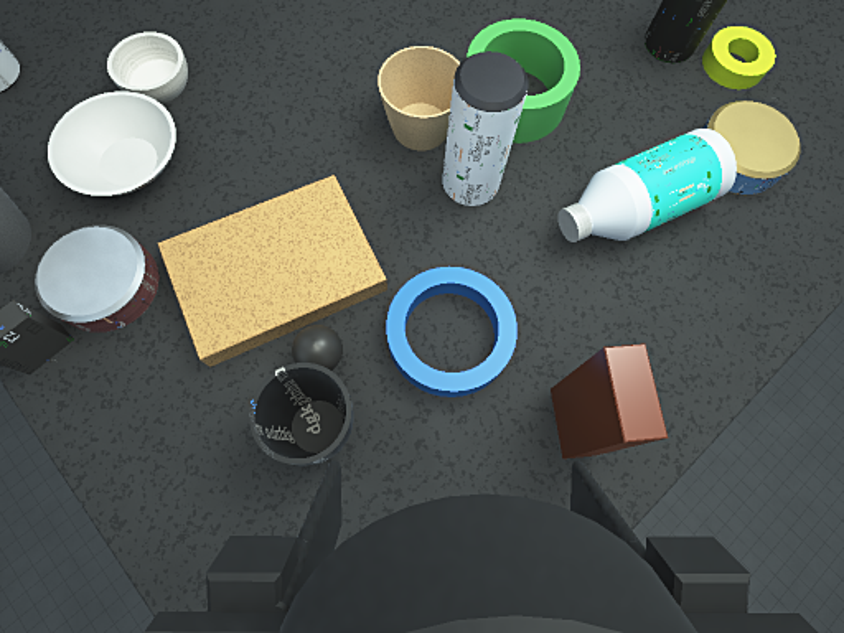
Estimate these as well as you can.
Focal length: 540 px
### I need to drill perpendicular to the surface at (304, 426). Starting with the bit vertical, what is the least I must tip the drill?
0 deg

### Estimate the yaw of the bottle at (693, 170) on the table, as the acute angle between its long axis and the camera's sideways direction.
26 deg

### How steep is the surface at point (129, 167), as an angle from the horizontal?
0 deg

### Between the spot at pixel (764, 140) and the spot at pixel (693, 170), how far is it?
11 cm

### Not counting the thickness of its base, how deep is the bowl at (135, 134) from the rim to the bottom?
3 cm

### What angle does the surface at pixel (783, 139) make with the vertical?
90 deg

